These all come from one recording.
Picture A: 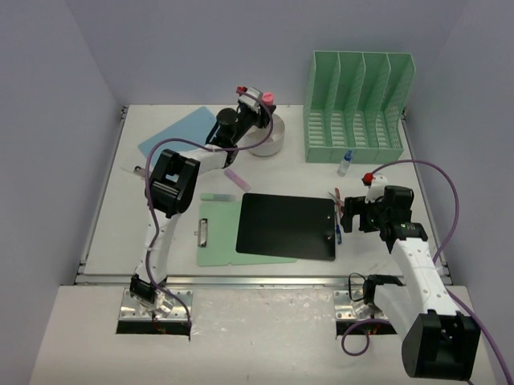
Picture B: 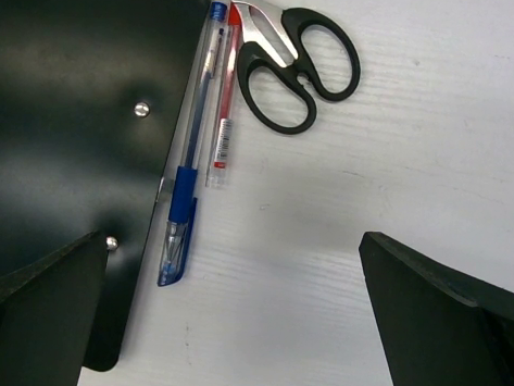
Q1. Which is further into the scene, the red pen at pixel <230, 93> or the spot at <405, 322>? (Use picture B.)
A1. the red pen at pixel <230, 93>

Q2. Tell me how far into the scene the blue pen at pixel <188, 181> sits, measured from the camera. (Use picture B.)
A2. roughly 21.9 centimetres

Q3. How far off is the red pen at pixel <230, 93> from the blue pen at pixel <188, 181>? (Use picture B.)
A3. roughly 4.9 centimetres

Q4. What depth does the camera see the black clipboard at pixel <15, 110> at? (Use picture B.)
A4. roughly 22.1 centimetres

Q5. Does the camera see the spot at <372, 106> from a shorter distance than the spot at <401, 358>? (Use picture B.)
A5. no

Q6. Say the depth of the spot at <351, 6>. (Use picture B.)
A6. roughly 20.8 centimetres

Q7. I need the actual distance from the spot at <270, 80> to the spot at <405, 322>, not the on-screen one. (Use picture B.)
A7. roughly 13.9 centimetres

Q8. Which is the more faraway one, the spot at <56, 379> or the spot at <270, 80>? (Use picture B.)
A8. the spot at <270, 80>

